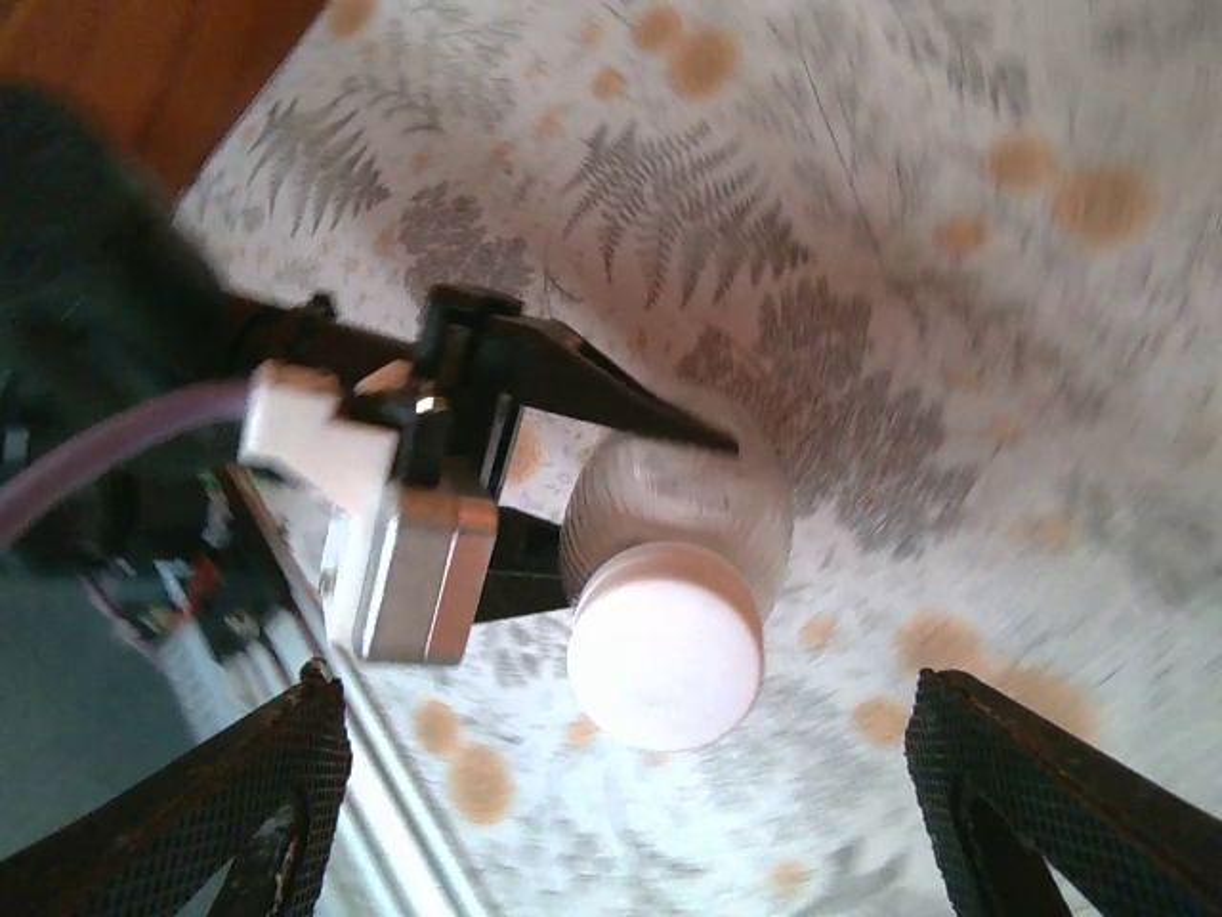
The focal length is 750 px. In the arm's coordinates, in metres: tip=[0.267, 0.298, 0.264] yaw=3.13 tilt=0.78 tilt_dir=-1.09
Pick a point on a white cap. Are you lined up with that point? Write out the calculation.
White cap: at (669, 635)
Going straight down, the gripper lands at: (744, 679)
Error right in the picture ~ -0.012 m
Error up in the picture ~ 0.009 m
Picture right, in the arm's axes = (cos(yaw), sin(yaw)) = (cos(3.13), sin(3.13)) = (-1.000, 0.012)
Picture up, in the arm's axes = (-sin(yaw), cos(yaw)) = (-0.012, -1.000)
Move = error right * picture right + error up * picture up = -0.012 * (-1.000, 0.012) + 0.009 * (-0.012, -1.000) = (0.012, -0.009) m
New position = tip + move = (0.267, 0.298) + (0.012, -0.009) = (0.279, 0.289) m
Distance to move = sqrt(0.012**2 + (-0.009)**2) = 0.015 m
Lined up (within 0.02 m)? 0.015 < 0.02, so yes
